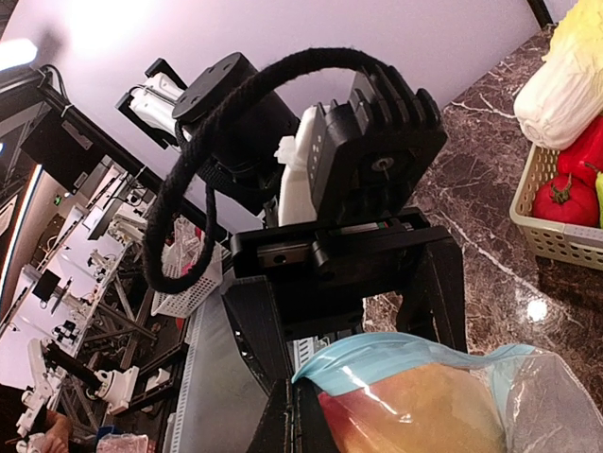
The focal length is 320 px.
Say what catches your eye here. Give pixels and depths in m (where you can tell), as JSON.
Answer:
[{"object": "pale cabbage", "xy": [566, 89]}, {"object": "red pepper", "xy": [588, 150]}, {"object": "basket", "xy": [552, 239], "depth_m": 0.257}]

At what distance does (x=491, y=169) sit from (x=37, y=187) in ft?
17.921

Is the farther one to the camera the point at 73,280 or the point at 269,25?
the point at 73,280

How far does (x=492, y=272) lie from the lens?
1.121 ft

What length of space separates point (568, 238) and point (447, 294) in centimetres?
19.4

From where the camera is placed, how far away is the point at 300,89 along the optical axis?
64.0cm

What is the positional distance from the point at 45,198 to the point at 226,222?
15.804 ft

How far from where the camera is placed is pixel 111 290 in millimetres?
3356

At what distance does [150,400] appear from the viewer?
28.42 inches

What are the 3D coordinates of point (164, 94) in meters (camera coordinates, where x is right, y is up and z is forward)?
(-0.159, 0.155, 0.335)

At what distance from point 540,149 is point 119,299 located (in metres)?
4.006

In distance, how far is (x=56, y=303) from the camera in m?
2.595

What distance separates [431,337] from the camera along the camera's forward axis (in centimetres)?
15.6

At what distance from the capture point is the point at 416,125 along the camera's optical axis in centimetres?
7.9

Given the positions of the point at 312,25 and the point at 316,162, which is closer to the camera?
the point at 316,162

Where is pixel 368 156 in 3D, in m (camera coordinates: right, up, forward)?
(0.019, 0.019, 0.088)

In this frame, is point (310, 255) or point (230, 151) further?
point (230, 151)

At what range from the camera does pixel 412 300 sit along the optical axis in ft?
0.525
